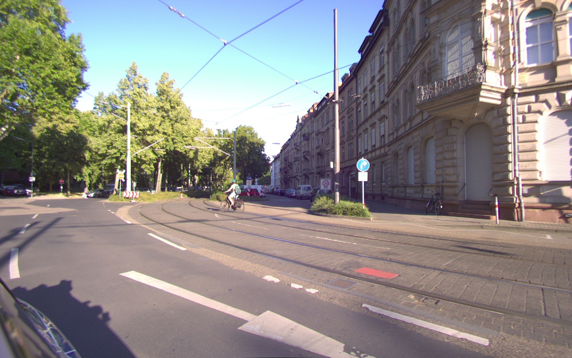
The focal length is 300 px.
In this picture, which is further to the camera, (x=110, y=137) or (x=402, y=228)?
(x=110, y=137)

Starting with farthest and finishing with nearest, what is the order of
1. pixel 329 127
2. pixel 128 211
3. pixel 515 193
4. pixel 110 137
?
1. pixel 329 127
2. pixel 110 137
3. pixel 128 211
4. pixel 515 193

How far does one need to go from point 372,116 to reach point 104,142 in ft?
98.2

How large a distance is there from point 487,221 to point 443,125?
4.87 meters

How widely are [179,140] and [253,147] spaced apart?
563 inches

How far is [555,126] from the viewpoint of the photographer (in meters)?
11.0

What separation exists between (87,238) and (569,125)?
1648cm

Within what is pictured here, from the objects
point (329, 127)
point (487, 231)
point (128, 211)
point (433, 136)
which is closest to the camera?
point (487, 231)

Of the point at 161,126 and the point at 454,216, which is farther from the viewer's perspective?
the point at 161,126

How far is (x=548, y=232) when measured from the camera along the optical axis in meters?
9.75

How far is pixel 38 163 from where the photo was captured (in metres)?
48.1

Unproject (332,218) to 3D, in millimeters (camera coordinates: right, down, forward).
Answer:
(2516, 1924, 14577)

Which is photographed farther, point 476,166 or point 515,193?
point 476,166

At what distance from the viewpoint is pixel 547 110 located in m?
11.0

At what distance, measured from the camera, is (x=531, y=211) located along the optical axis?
36.7ft

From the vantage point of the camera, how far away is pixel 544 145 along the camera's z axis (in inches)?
442

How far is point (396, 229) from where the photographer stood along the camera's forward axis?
10.3m

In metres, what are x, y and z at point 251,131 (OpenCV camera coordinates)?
(-7.12, -10.91, 71.54)

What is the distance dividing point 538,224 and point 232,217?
12396 mm

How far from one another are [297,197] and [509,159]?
33.1 m

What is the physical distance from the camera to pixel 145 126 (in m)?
35.7

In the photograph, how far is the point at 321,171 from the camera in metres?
54.6

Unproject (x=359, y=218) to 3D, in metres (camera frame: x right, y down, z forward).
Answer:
(3.63, 1.82, 13.78)
